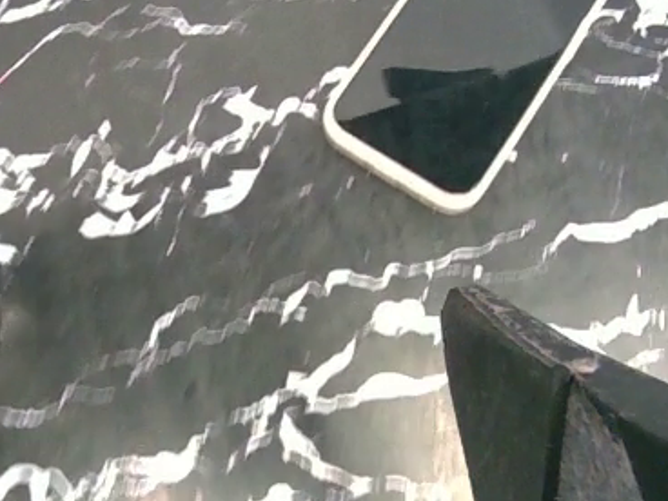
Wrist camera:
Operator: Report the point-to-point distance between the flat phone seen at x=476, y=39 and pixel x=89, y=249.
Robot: They're about 0.193 metres apart.
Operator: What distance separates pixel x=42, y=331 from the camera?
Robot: 0.325 metres, roughly.
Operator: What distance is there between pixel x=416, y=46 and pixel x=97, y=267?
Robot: Roughly 0.171 metres.
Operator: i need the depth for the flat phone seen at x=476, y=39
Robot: Approximately 0.351 metres.
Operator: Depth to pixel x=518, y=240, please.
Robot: That's 0.339 metres.
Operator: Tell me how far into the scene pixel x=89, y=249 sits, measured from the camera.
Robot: Depth: 0.333 metres.
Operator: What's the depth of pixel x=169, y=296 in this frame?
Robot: Looks like 0.330 metres.
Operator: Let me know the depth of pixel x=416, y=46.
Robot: The camera is 0.352 metres from pixel x=416, y=46.
